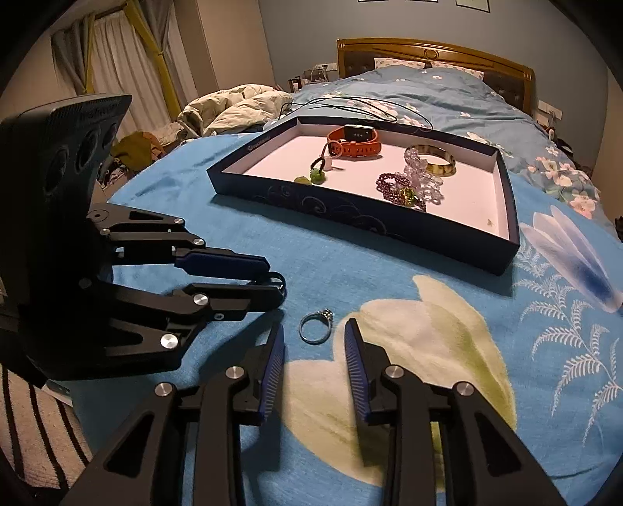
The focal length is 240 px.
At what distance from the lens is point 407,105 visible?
2.299 ft

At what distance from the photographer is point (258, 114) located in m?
0.755

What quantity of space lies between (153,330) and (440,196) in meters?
0.236

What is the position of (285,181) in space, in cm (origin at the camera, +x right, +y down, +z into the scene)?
(-2.2, -7.2, 18.5)

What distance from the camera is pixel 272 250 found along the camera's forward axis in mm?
179

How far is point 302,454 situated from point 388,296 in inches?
3.99

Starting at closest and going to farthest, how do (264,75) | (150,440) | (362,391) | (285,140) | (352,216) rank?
(150,440), (362,391), (352,216), (285,140), (264,75)

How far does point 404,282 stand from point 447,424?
96mm

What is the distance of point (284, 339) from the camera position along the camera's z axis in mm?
132

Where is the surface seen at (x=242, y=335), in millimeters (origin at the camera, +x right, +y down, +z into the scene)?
(-42, 39, 136)

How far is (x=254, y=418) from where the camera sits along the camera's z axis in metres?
0.065

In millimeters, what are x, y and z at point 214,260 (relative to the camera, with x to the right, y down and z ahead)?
(-59, -6, 136)

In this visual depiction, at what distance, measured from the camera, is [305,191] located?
7.15 inches

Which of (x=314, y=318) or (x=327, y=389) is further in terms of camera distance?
(x=314, y=318)

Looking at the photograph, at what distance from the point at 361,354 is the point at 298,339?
49 millimetres

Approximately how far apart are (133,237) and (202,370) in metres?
0.091

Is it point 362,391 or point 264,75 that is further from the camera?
point 264,75

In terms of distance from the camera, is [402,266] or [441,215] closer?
[402,266]

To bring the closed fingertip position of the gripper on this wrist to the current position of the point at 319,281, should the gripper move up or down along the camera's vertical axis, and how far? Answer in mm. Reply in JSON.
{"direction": "up", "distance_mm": 29}

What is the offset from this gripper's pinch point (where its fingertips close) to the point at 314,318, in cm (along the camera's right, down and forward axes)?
(0.0, -0.8, 0.9)

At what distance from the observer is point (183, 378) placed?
12.0cm

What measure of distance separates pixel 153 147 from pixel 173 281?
6.839ft

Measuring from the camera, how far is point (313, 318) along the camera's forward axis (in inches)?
5.43

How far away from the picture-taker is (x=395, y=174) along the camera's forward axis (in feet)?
0.673

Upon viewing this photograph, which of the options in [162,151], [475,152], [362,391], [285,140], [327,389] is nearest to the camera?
[362,391]

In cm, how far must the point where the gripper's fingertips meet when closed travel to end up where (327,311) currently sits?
1.7

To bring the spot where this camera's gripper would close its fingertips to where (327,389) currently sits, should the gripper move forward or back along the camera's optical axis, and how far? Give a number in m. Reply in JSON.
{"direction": "back", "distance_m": 0.019}
